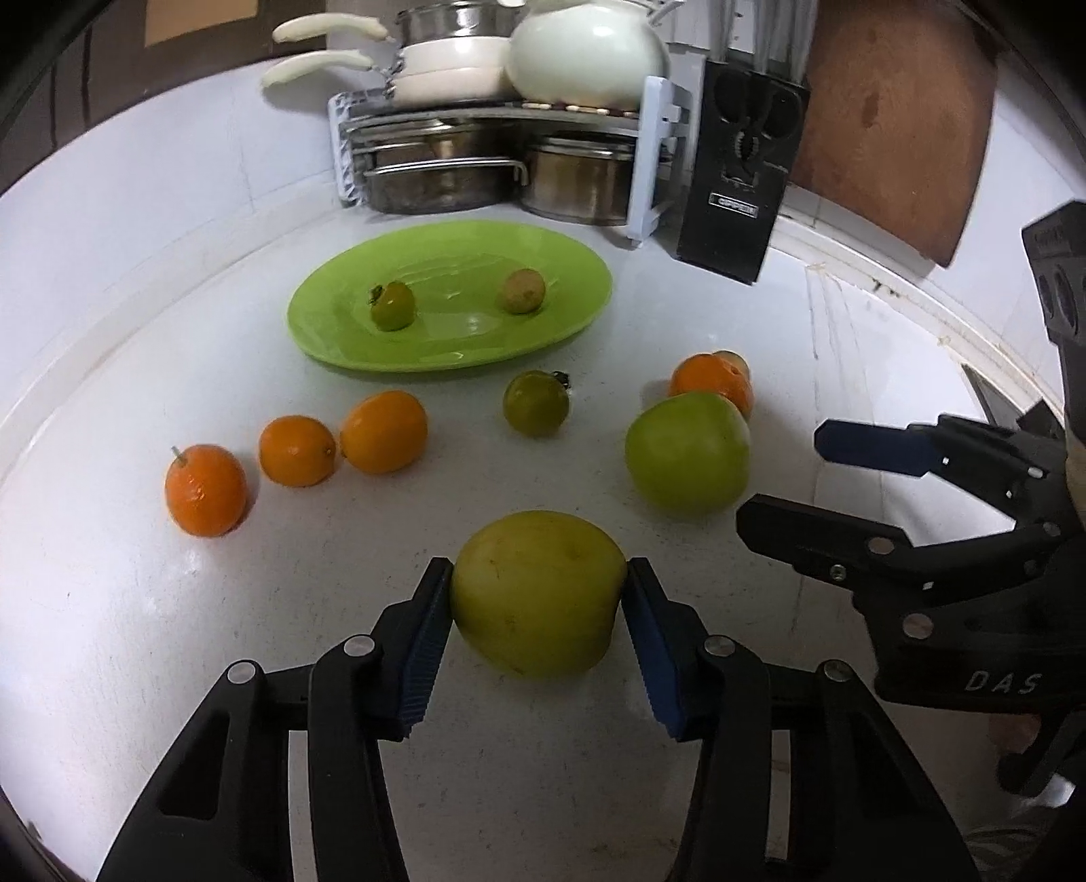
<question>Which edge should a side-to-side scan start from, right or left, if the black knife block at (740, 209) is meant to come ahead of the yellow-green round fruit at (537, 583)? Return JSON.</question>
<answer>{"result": "right"}</answer>
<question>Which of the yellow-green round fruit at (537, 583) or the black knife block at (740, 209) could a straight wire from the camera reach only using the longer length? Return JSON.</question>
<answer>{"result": "the black knife block"}</answer>
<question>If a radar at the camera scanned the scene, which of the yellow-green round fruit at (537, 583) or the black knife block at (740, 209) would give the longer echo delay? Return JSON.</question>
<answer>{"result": "the black knife block"}</answer>
